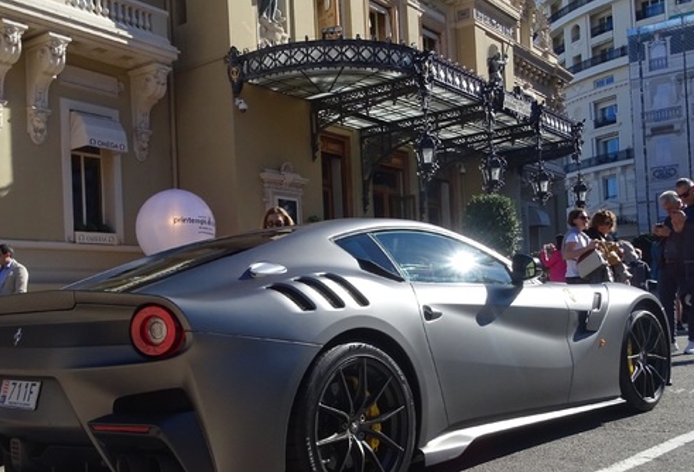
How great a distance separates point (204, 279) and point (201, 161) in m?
12.6

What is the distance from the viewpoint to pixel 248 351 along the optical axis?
3.30 meters

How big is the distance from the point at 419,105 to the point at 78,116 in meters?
7.43

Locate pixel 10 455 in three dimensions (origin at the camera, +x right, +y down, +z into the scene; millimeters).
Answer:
(-1492, 975, 3612)

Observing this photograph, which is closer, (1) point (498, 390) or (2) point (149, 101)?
(1) point (498, 390)

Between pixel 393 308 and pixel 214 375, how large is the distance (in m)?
1.08

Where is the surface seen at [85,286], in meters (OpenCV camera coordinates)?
(-1.26, 0.24, 3.94)

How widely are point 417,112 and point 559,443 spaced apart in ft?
47.9

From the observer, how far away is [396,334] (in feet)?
12.8

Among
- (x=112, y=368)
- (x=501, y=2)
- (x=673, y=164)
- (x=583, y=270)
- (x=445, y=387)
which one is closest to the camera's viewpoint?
(x=112, y=368)

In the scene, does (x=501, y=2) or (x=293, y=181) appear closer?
(x=293, y=181)

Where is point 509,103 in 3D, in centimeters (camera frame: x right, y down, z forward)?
(377, -307, 1950)

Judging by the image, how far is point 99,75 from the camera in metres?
14.7

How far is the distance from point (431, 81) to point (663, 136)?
4718 centimetres

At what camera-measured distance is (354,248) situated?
4.19 metres

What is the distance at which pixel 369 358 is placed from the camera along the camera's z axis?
146 inches

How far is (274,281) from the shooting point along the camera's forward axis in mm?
3638

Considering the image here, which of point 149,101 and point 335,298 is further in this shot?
point 149,101

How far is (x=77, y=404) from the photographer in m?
3.26

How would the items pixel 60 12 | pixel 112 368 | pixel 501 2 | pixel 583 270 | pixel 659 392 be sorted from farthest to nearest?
pixel 501 2, pixel 60 12, pixel 583 270, pixel 659 392, pixel 112 368

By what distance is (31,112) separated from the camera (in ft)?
43.6

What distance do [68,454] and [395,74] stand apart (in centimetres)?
1329

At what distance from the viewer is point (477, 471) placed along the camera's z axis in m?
4.34
